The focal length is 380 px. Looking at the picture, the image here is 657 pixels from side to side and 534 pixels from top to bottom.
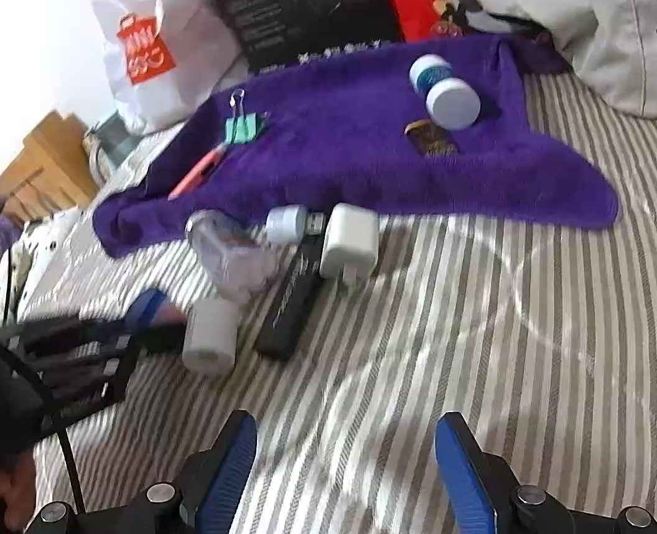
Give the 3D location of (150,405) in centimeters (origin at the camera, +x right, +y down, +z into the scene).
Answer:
(-10.9, 8.0, 20.3)

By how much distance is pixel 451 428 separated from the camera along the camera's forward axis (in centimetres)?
9.9

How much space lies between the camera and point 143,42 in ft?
1.286

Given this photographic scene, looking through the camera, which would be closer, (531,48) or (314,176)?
(314,176)

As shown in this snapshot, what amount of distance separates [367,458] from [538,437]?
7.0 centimetres

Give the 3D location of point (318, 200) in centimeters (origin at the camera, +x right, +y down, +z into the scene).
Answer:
(-0.6, -4.0, 22.7)

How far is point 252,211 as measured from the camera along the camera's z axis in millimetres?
252

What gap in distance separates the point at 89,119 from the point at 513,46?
96.7 centimetres

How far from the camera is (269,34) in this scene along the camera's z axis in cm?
42.6

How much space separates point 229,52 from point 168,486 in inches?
20.81

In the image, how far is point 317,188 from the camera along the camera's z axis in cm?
22.1

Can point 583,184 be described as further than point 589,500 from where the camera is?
Yes

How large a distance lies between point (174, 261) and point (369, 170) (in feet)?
0.567

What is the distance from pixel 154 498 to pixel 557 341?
15.9 cm

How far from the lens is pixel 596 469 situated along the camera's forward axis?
4.05 inches

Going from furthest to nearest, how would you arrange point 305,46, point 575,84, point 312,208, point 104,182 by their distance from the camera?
point 104,182, point 305,46, point 575,84, point 312,208

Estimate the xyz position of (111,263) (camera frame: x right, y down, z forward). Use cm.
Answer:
(-21.4, -1.0, 33.6)

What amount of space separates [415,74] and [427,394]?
0.243m

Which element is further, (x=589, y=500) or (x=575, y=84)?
(x=575, y=84)

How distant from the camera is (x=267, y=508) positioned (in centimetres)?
14.1

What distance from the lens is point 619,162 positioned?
19.0 cm

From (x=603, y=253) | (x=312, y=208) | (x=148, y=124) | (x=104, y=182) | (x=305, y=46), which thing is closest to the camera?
(x=603, y=253)

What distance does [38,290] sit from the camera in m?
0.401
